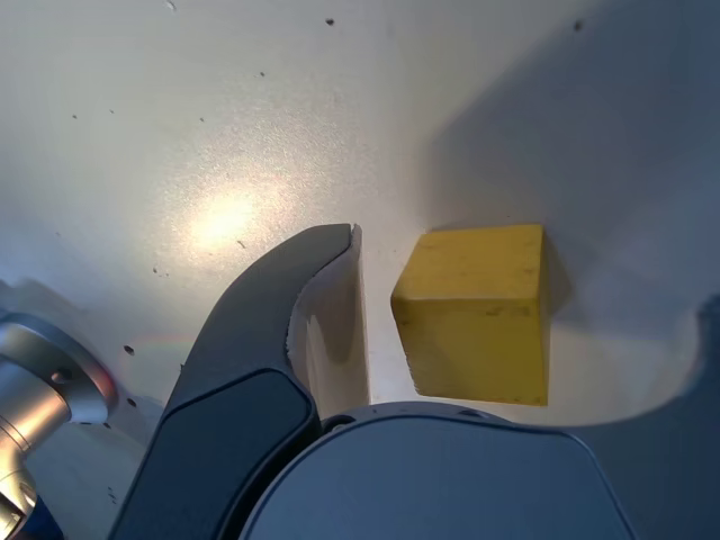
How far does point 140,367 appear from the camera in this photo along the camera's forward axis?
0.29 meters

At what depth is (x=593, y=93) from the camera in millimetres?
114

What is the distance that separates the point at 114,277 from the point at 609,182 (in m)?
0.24

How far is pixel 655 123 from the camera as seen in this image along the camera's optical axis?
0.368ft

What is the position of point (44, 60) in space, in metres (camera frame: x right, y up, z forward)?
(-0.127, 0.086, 0.177)

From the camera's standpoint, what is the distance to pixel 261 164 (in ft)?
0.54

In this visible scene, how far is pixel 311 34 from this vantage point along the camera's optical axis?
13.2 cm

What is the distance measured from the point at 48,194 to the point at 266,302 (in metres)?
0.20

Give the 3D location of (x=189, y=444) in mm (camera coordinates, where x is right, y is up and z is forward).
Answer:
(-25, -26, 65)

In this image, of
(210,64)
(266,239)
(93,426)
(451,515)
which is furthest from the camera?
(93,426)

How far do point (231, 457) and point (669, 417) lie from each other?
6.60 inches

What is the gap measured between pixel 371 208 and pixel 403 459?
0.364 ft

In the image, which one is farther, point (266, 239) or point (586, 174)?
point (266, 239)

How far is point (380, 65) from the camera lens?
0.13 metres

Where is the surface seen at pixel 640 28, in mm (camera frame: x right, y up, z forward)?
(67, 57, 103)

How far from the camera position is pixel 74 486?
51.6cm

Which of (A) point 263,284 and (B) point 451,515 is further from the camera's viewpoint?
(A) point 263,284

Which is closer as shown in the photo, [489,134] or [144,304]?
[489,134]

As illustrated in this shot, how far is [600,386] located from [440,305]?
3.54 inches

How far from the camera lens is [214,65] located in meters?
0.15

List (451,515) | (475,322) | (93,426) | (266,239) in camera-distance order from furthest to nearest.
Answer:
(93,426) → (266,239) → (475,322) → (451,515)

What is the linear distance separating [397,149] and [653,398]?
129mm

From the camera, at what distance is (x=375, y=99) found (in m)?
0.14
